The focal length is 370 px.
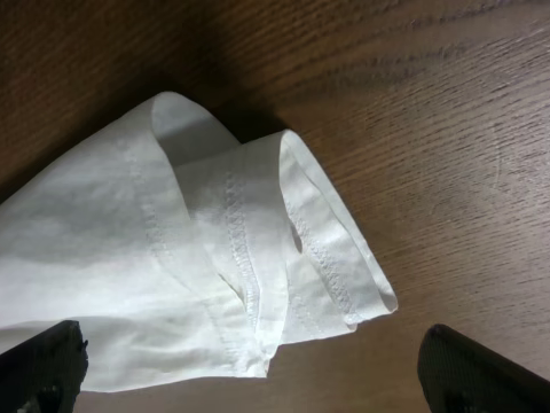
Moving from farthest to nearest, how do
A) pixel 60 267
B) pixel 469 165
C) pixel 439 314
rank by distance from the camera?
pixel 439 314, pixel 60 267, pixel 469 165

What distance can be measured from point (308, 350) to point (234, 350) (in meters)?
0.043

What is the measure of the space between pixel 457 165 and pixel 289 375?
0.157 meters

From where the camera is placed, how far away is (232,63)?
13.0 cm

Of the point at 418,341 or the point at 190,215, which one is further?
the point at 418,341

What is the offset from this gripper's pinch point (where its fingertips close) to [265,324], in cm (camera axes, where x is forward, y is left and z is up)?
(7.9, -0.1, -2.0)

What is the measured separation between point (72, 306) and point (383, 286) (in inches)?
6.03

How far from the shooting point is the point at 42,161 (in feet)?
0.515

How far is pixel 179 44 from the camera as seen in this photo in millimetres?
127

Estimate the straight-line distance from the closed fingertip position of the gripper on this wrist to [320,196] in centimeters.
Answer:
6.7

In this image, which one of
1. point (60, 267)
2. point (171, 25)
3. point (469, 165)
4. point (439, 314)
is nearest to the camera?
point (171, 25)

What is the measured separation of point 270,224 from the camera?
0.438 feet

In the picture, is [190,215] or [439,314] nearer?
[190,215]

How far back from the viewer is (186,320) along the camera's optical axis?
18.9cm

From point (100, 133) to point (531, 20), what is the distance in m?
0.151

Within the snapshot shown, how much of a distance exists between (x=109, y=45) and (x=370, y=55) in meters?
0.091

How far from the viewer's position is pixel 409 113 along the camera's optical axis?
0.445 feet

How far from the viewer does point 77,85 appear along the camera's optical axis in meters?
0.137

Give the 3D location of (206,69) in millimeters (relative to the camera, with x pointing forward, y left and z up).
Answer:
(131, 24, 49)

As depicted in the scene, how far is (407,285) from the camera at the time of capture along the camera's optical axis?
0.592ft

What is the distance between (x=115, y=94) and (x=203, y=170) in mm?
46

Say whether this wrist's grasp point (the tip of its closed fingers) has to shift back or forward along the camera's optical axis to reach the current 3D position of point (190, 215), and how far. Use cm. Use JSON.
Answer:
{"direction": "forward", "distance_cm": 4.5}

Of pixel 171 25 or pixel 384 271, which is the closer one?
pixel 171 25

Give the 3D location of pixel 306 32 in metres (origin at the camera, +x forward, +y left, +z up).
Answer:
(0.123, -0.010, 0.057)

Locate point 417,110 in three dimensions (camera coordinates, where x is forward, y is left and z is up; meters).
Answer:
(0.135, -0.051, 0.034)

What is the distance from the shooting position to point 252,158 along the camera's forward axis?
5.12 inches

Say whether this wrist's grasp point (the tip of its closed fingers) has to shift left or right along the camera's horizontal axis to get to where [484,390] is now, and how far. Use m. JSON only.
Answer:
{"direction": "right", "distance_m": 0.046}
